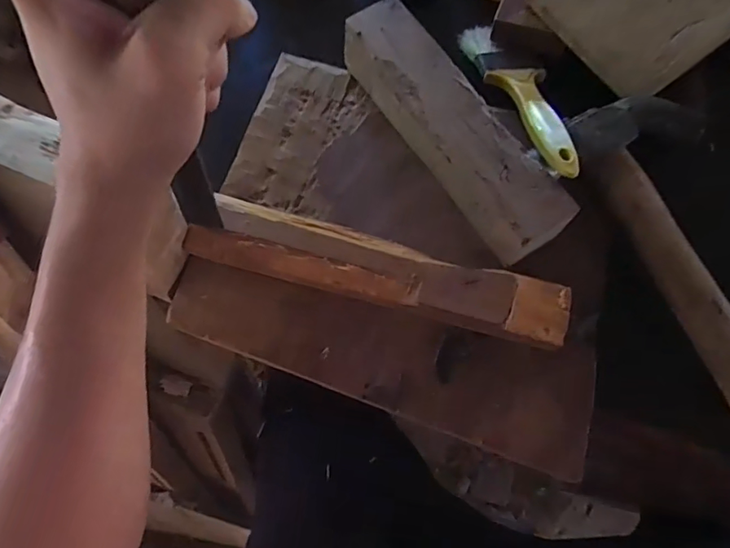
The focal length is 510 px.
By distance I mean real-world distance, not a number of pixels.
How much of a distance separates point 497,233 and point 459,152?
2.15 inches

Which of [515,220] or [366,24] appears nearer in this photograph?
[515,220]

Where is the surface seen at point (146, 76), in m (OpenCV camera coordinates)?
(-0.071, -0.064, 0.168)

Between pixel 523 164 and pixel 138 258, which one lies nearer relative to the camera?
pixel 138 258

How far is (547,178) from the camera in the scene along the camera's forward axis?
304mm

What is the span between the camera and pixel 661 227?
12.38 inches

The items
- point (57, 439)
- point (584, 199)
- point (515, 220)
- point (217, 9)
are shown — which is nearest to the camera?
point (217, 9)

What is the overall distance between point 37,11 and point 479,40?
31.5 cm

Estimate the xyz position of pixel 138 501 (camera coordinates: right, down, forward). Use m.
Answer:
(-0.120, 0.120, 0.272)

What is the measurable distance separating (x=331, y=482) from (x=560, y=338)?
28.8 cm

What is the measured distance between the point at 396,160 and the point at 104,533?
10.80 inches

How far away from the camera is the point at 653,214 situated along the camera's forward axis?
316mm

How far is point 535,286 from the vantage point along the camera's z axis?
0.987 ft

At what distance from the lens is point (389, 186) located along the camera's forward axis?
1.148 ft

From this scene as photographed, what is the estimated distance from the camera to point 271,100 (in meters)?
0.370

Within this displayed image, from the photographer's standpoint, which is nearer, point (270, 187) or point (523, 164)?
point (523, 164)

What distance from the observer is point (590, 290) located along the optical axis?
1.048ft

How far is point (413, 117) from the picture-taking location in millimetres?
326

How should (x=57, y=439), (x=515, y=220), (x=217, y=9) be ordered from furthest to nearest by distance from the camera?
(x=515, y=220) > (x=57, y=439) > (x=217, y=9)

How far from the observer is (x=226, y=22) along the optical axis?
0.593 ft

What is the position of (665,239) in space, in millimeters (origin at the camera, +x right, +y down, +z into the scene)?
(182, -21, 312)

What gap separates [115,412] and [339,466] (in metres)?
0.295

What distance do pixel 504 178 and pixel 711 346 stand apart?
158 mm
